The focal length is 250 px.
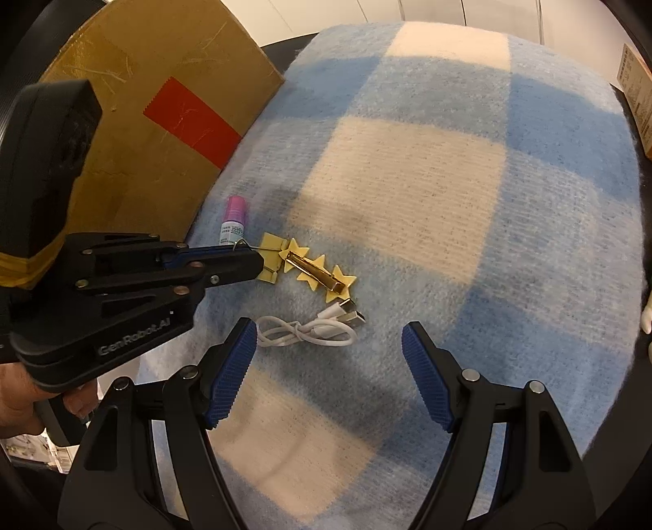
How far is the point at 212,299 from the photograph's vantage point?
194mm

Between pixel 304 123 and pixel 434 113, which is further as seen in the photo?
pixel 304 123

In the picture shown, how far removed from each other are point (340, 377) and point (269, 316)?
0.059 metres

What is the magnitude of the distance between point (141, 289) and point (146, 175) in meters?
0.136

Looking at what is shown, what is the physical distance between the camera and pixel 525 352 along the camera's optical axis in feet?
0.309

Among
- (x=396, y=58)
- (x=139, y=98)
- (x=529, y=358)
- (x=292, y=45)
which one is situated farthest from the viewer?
(x=292, y=45)

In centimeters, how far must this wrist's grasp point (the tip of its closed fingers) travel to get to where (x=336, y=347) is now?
2.1

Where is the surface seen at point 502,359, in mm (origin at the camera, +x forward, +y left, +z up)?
(99, -91, -53)

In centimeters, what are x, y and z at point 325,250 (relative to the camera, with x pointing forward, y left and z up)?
(16.1, 0.1, 0.5)

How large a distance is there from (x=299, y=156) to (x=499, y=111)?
0.545 feet

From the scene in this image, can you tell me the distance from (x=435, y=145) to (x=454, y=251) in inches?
2.97

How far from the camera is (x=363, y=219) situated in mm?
155

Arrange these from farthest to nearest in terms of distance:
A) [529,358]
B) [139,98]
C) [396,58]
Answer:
[396,58] → [139,98] → [529,358]

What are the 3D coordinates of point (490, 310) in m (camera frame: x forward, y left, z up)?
(0.109, -0.086, -0.028)

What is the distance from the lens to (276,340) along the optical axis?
0.156 m

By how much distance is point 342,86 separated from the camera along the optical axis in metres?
0.200

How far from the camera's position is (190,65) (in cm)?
15.1

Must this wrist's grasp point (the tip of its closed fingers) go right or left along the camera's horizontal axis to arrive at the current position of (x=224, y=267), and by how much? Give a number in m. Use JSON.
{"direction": "left", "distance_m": 0.059}

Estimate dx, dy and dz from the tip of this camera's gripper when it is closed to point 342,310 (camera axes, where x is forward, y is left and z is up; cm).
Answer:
(1.3, -0.8, 0.7)

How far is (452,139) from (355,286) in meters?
0.119

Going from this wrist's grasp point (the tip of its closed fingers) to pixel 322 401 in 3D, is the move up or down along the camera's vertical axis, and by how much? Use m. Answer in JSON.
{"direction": "down", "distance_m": 0.050}

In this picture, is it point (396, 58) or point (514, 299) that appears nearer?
point (514, 299)

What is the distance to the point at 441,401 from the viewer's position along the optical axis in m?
0.066

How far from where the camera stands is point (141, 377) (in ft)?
0.738

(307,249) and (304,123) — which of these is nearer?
(307,249)

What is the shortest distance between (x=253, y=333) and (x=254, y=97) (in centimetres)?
24.4

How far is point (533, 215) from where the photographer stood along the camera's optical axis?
10.8cm
